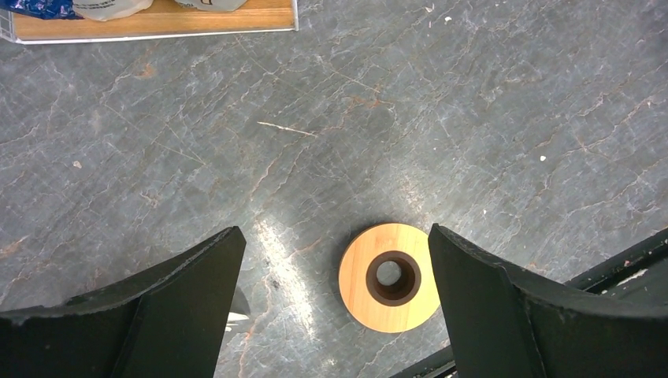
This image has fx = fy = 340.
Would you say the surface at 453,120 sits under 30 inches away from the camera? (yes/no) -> yes
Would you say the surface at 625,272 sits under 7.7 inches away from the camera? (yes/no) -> no
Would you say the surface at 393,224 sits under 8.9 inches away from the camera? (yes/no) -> no
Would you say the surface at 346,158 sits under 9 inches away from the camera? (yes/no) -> no
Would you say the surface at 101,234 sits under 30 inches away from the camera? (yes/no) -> yes
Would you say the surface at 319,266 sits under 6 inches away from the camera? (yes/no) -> no
